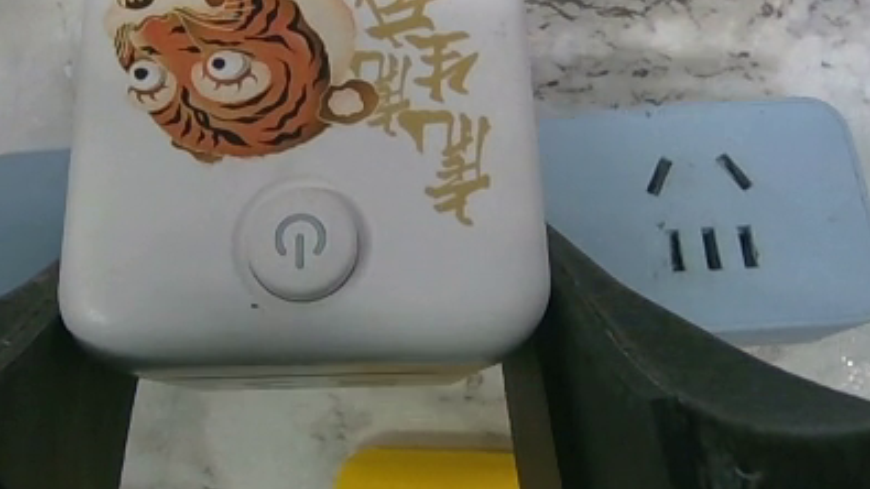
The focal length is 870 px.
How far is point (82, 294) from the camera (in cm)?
9.6
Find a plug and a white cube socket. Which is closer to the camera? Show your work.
Plug: pixel (727, 212), depth ≈ 15.0 cm
White cube socket: pixel (307, 205), depth ≈ 9.6 cm
Depths: 9.6 < 15.0
Closer to the camera: white cube socket
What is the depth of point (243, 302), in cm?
9.5
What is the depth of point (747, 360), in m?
0.09
